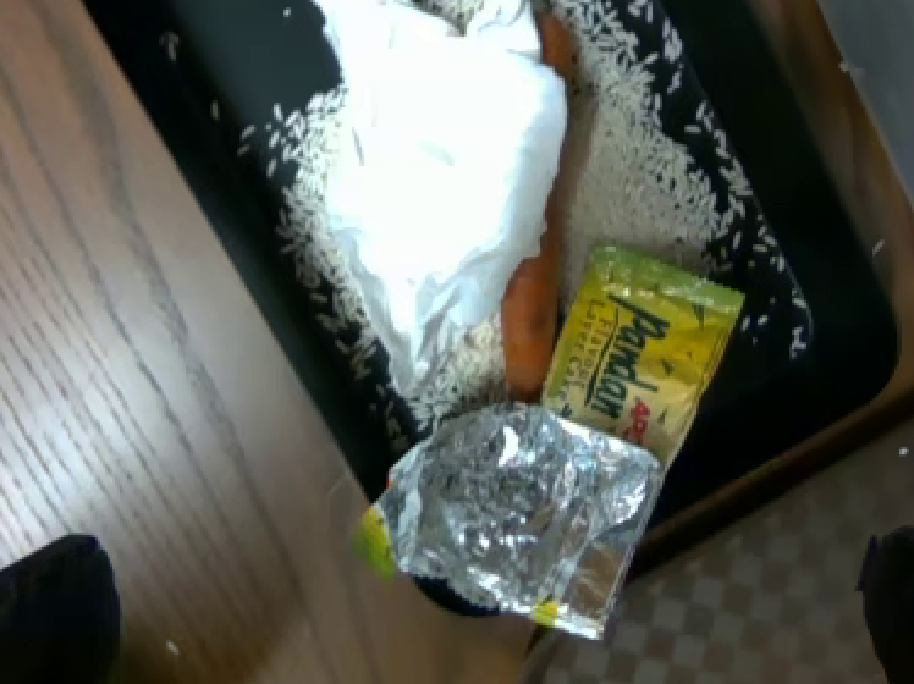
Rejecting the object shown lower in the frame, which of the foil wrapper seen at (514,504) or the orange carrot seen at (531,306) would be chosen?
The orange carrot.
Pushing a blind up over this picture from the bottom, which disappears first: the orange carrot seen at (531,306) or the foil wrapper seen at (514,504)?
The foil wrapper.
